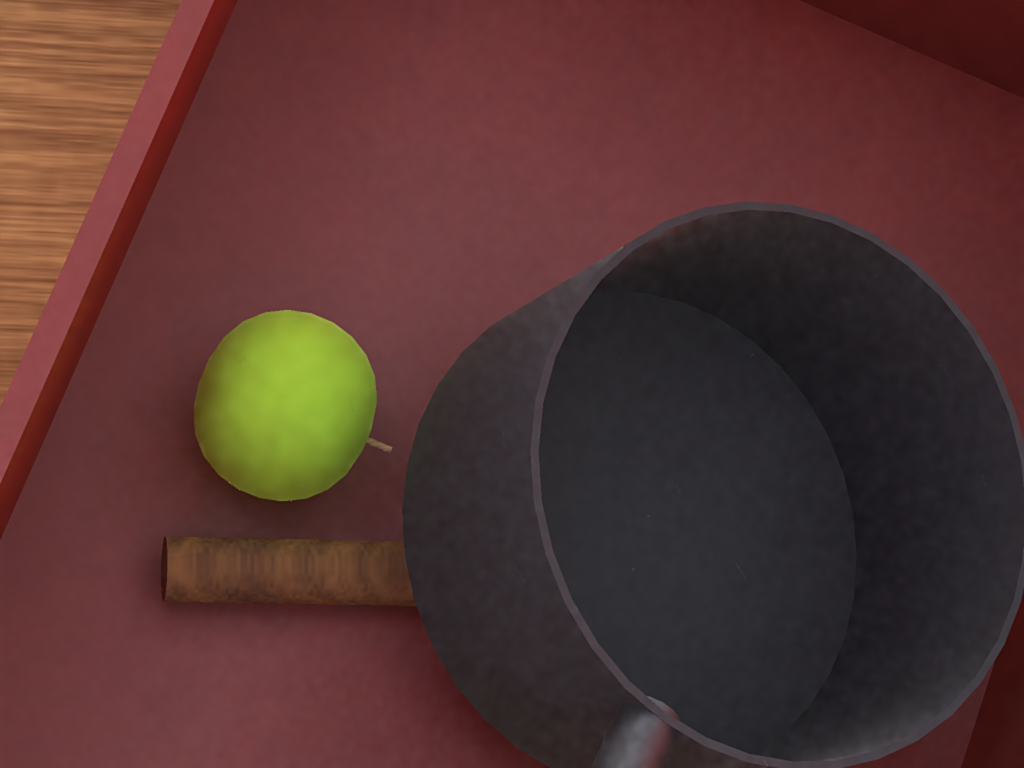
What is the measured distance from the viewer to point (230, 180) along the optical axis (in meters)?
1.24

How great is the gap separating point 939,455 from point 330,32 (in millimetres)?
303

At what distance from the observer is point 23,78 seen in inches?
48.80

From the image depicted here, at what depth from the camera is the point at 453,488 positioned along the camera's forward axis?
1.10 m

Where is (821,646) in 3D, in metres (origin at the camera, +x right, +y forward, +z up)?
(0.119, 1.208, -0.101)

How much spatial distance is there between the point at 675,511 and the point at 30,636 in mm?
247

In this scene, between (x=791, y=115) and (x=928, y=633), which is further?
(x=791, y=115)

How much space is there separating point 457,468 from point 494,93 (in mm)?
226

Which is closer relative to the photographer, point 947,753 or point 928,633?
point 928,633

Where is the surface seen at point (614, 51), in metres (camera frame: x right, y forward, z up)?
(0.042, 1.292, 0.137)

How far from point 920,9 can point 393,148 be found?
0.22 metres

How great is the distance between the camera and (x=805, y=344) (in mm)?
1204

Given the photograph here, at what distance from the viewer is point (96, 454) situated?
120.1 centimetres

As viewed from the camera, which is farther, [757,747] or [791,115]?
[791,115]

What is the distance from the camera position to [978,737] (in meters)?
1.23

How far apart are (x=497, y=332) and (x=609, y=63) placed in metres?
0.19

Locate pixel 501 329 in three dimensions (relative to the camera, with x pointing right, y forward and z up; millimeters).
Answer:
(-4, 1139, 20)

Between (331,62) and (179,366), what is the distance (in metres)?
0.14

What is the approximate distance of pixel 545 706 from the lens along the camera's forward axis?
1099 millimetres

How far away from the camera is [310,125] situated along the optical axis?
125.6cm

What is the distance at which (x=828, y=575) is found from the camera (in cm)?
121.6
